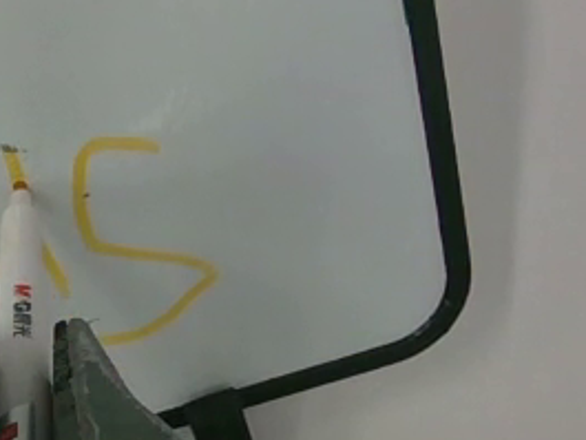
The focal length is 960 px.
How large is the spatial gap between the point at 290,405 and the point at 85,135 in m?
0.108

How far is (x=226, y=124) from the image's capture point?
0.204 meters

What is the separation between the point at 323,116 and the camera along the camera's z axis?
0.209 m

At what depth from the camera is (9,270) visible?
15.8cm

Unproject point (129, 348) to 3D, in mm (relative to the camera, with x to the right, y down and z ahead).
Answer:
(-38, 30, 220)

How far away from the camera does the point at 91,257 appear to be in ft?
0.682

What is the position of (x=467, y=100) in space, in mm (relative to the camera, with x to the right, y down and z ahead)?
(51, -37, 317)

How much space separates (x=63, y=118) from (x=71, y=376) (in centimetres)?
9.2

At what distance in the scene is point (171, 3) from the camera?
0.621 feet

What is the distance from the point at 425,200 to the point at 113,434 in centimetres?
14.1

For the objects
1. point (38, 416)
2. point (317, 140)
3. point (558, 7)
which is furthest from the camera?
point (558, 7)

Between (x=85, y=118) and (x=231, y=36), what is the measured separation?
3.4cm

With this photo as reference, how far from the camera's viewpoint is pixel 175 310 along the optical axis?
219 mm

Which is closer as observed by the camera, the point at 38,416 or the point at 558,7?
the point at 38,416

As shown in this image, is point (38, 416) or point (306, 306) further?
point (306, 306)

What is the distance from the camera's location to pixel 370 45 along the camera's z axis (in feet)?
0.674

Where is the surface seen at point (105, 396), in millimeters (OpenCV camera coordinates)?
(-21, 20, 106)

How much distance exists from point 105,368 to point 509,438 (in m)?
0.173

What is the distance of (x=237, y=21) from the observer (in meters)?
0.195

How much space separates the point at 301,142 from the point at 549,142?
123 mm

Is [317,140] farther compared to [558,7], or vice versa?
[558,7]

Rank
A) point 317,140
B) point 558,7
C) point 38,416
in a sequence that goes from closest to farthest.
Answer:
1. point 38,416
2. point 317,140
3. point 558,7

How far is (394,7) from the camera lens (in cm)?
20.4
